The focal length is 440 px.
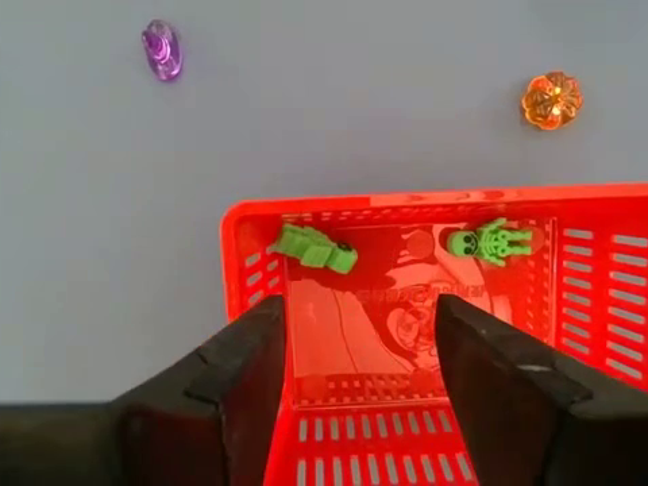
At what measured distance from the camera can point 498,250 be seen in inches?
7.33

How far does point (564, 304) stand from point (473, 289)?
40 millimetres

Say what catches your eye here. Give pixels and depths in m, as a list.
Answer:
- tray (624, 215): 0.160 m

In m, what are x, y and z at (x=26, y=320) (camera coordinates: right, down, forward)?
(-0.137, 0.036, 0.200)

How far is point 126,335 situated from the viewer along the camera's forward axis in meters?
0.202

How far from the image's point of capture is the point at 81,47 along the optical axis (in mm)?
188

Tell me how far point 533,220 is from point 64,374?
0.226m

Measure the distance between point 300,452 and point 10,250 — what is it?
15.8 cm

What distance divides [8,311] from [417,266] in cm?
18.8

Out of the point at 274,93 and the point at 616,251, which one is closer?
the point at 616,251

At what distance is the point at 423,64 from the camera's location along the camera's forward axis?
0.628 ft

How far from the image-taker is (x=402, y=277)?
197 millimetres

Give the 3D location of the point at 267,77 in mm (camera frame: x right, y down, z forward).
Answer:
(-24, -72, 191)

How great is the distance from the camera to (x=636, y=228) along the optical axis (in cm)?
15.6

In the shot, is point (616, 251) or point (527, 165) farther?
point (527, 165)

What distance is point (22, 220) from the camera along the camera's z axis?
195mm

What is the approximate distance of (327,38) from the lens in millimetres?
189

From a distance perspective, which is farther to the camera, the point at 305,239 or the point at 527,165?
the point at 527,165
